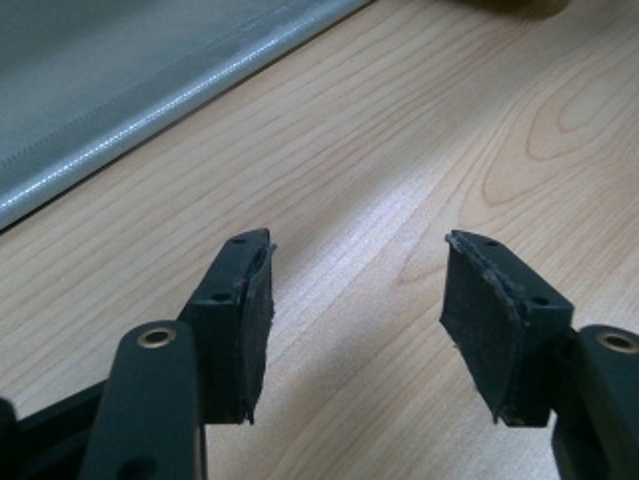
* **viewer distance to point (74, 39):** 205 mm
* **direct distance point (482, 139)–point (624, 193):** 55 mm
* **wooden table pixel:** (516, 131)
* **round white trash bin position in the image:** not found
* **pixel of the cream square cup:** not found
